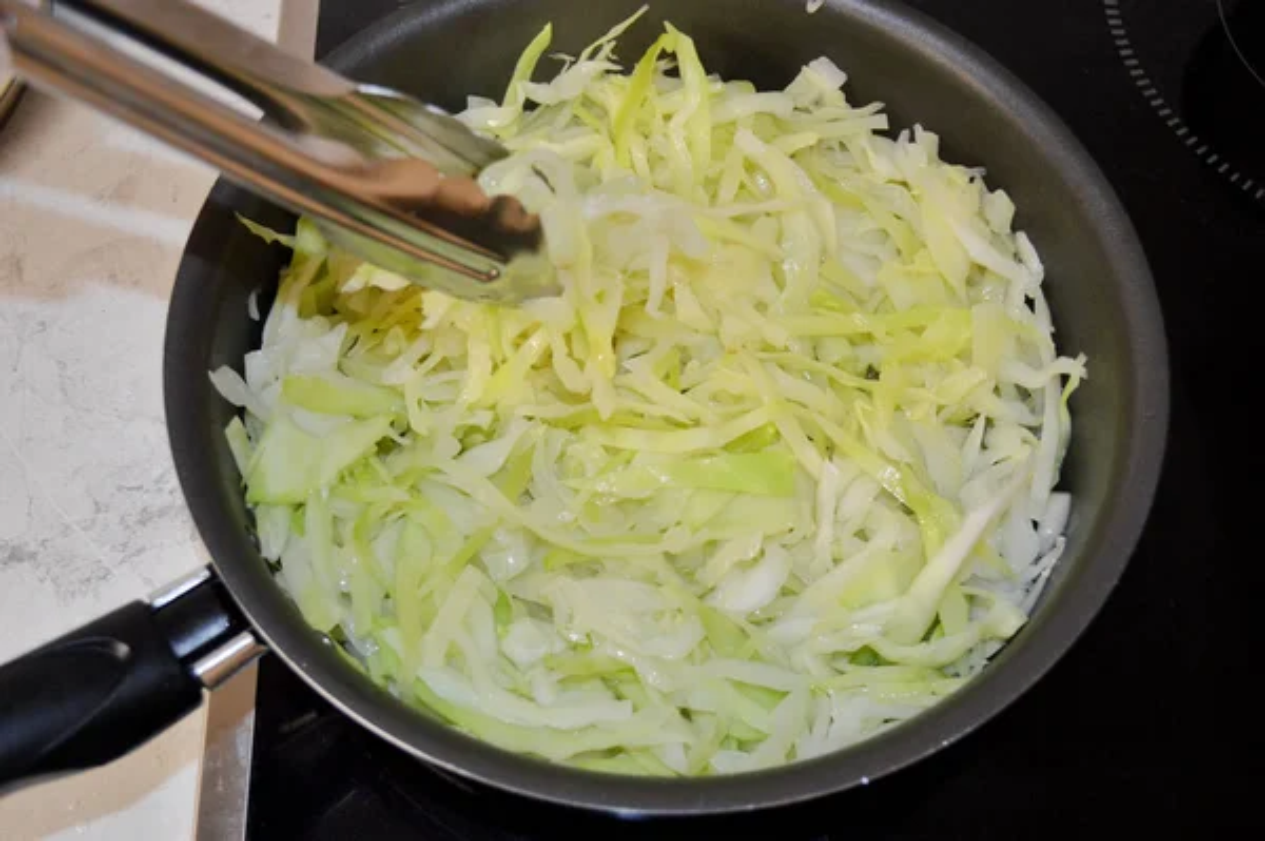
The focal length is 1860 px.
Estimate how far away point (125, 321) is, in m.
0.576
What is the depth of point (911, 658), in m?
0.478
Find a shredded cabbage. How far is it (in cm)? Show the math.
Position in the image: (675, 428)
Endpoints: (258, 517), (1080, 359)
Size in pixels = sqrt((1080 - 258)^2 + (517 - 359)^2) = 837 px
Physical size: about 22.5 cm
Distance from the camera = focal length * physical size / size in pixels = 1860 * 22.5 / 837 = 50.0 cm
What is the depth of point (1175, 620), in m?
0.512
